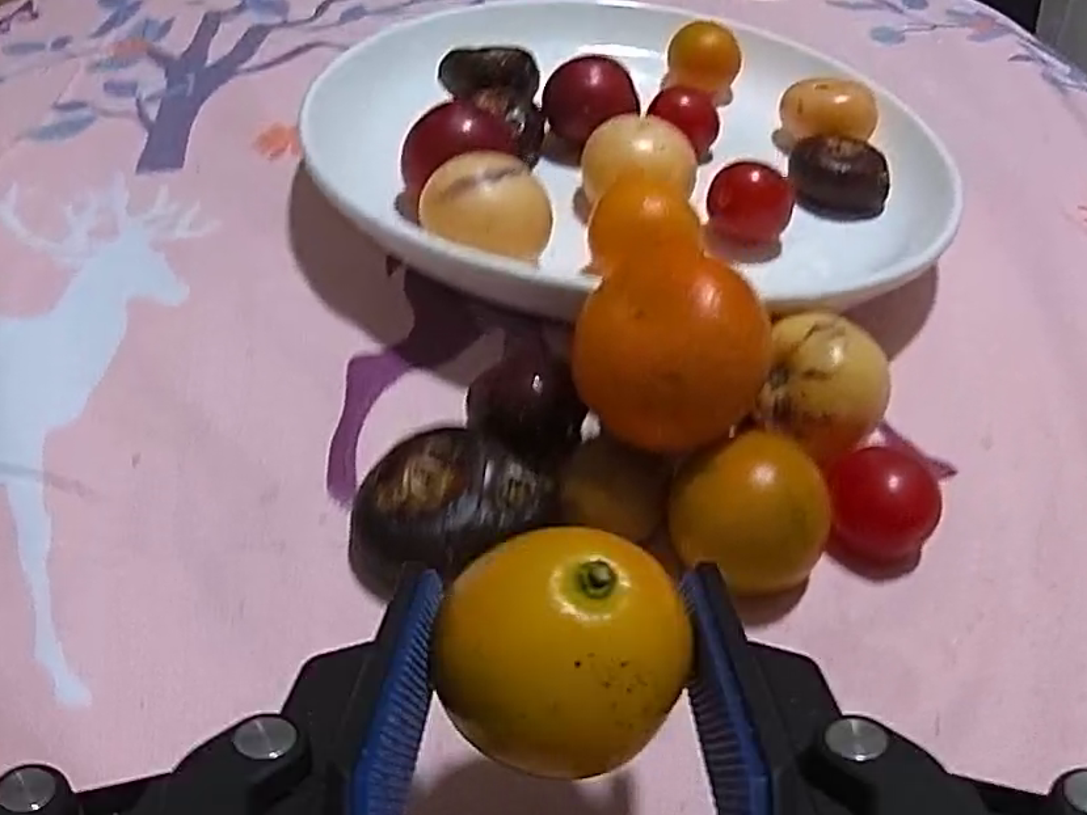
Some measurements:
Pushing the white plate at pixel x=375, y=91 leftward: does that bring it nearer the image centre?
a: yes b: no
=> b: no
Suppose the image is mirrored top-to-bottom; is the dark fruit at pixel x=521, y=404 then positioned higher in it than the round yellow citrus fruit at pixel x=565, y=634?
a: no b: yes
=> a: no
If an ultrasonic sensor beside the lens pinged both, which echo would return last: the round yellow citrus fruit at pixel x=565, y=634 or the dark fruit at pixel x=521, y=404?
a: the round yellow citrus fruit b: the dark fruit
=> b: the dark fruit
